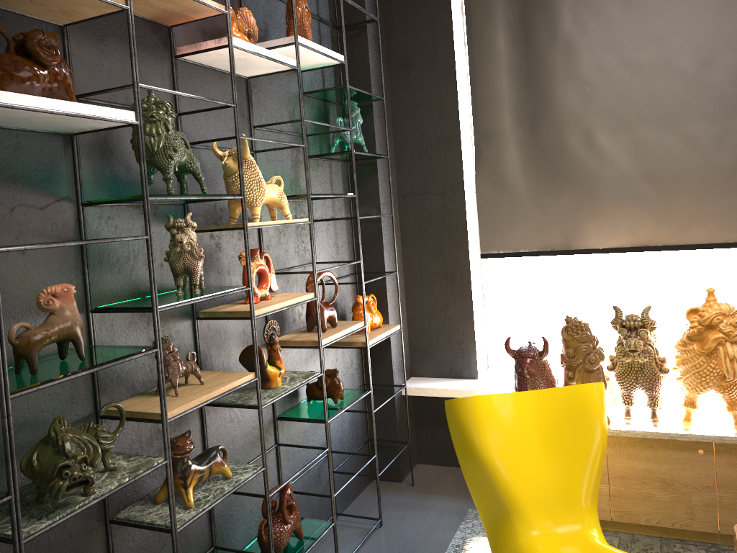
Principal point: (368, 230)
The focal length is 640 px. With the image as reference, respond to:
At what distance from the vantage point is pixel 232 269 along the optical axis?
271 cm

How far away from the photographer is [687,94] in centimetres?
336

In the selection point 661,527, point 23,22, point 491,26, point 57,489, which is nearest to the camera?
point 57,489

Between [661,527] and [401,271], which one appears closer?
[661,527]

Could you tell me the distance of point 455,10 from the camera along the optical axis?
3.90 m

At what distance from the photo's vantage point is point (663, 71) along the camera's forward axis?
3401 millimetres

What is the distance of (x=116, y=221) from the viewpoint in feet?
6.98

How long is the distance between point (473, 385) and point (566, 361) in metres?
0.83

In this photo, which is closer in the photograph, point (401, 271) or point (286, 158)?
point (286, 158)

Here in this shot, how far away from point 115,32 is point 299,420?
5.84ft

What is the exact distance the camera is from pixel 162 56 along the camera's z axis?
2.38 metres

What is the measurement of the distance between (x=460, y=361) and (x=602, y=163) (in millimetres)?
1439

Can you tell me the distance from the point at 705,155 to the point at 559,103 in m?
0.80

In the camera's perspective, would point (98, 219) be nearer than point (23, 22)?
No

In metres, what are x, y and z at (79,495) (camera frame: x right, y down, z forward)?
(-0.76, 0.70, 1.67)

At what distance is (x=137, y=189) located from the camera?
7.30 feet

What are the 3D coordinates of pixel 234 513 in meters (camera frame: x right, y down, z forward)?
(-0.55, 1.16, 2.62)

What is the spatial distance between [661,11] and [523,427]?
7.67 ft

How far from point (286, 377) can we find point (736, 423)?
6.55 feet

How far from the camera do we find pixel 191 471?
2095 mm

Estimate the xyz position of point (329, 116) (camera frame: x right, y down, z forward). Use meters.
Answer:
(-0.22, -0.65, 3.63)

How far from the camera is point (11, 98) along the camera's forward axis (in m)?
1.51

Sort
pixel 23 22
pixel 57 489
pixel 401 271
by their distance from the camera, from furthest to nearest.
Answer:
pixel 401 271 > pixel 23 22 > pixel 57 489
